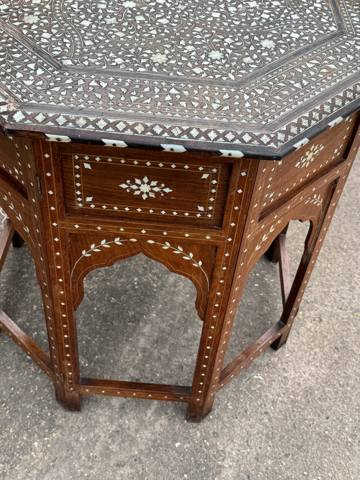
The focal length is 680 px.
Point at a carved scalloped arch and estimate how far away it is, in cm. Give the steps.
Pixel: (141, 249)
Endpoints: (74, 271), (207, 285)
Size in the image = sqrt((207 - 74)**2 + (285 - 271)**2) = 134 px
Physical size ~ 17.5 cm
Depth = focal length * physical size / size in the image = 680 * 17.5 / 134 = 88.8 cm
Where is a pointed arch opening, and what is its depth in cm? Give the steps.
Pixel: (139, 324)
Endpoints: (97, 268), (183, 384)
Size in the image = sqrt((183 - 97)**2 + (384 - 268)**2) = 144 px
Physical size ~ 26.2 cm
Depth = focal length * physical size / size in the image = 680 * 26.2 / 144 = 123.7 cm
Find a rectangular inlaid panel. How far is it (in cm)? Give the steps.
Pixel: (147, 187)
Endpoints: (64, 181), (226, 192)
Size in the image = sqrt((226 - 64)**2 + (192 - 181)**2) = 162 px
Physical size ~ 18.7 cm
Depth = focal length * physical size / size in the image = 680 * 18.7 / 162 = 78.5 cm
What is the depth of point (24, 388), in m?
1.120
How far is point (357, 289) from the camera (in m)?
1.363
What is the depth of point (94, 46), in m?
0.816
